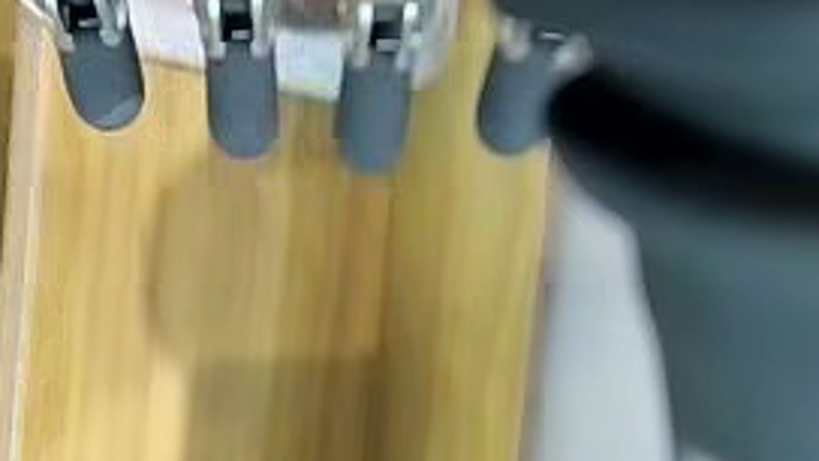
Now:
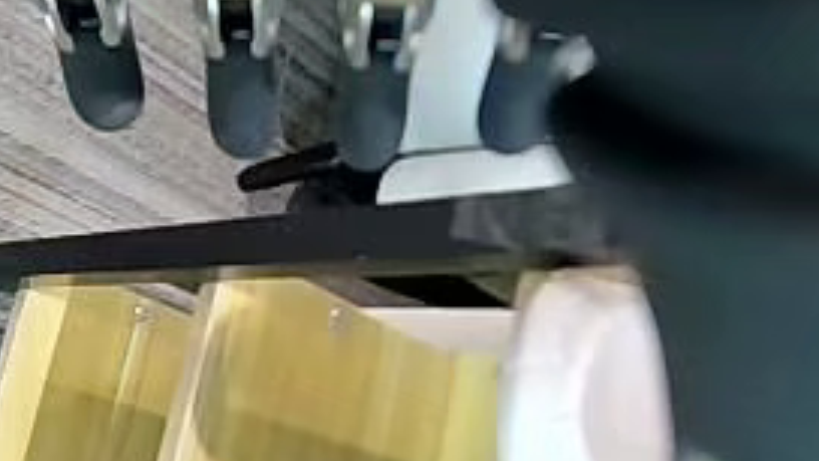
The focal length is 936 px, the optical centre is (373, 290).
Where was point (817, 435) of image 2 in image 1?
on the gripper
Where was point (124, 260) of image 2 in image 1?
out of view
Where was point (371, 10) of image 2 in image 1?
on the gripper
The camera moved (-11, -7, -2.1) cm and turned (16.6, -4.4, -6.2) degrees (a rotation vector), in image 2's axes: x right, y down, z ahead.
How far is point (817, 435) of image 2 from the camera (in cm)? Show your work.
In image 1: it moves with the camera, so can't triangulate
Depth by eye ≈ 6.8 cm
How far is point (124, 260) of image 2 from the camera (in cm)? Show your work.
In image 1: out of view, so can't triangulate
Depth by eye ≈ 46.7 cm
